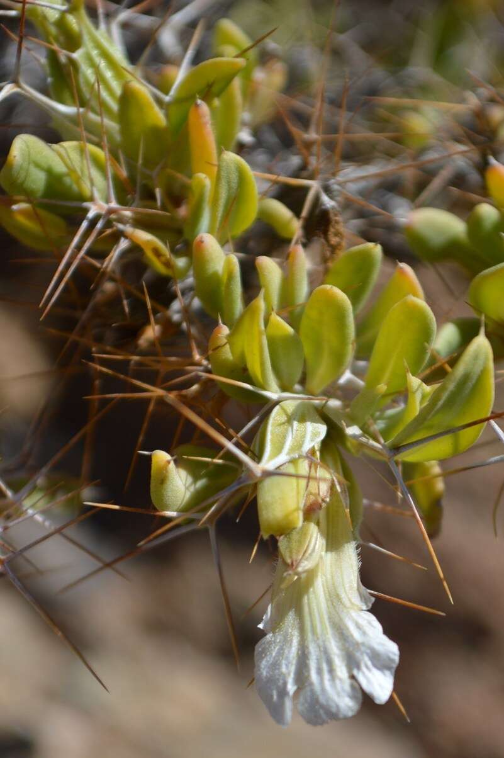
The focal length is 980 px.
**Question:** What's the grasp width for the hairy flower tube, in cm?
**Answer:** 1.4 cm

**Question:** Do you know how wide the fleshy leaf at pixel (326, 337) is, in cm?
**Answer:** 0.6 cm

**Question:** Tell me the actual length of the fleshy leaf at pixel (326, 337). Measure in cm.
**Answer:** 1.3 cm

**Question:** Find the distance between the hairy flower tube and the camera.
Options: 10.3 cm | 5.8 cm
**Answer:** 10.3 cm

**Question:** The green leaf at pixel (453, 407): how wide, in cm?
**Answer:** 0.7 cm

